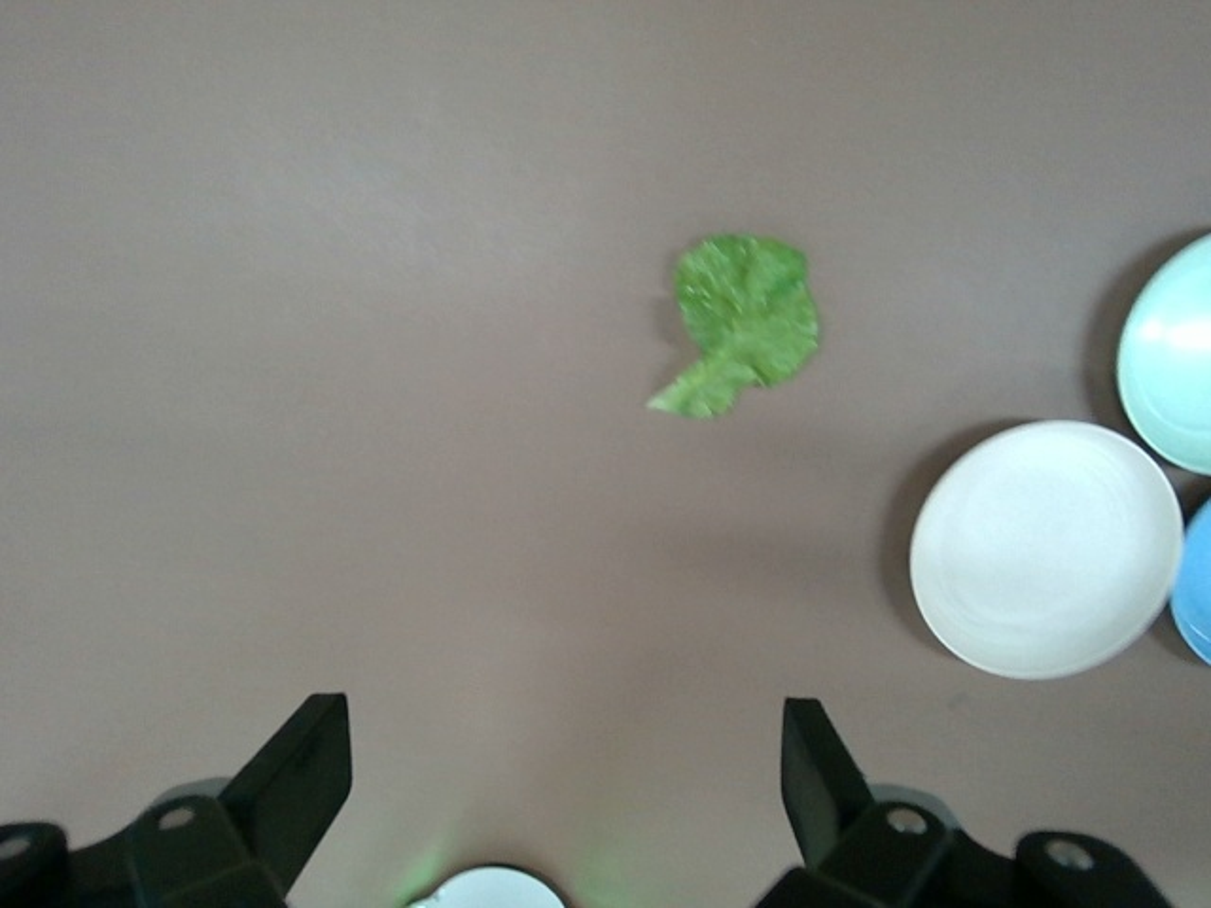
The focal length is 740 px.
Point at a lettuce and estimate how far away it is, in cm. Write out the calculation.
Pixel: (742, 322)
Edges: (726, 410), (759, 238)
Span in the image = sqrt((759 - 726)**2 + (410 - 238)**2) = 175 px
True span ~ 14.2 cm
Depth = focal length * true span / span in the image = 740 * 14.2 / 175 = 60.0 cm
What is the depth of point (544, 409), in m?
0.626
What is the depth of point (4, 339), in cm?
62.2
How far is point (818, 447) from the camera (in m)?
0.629
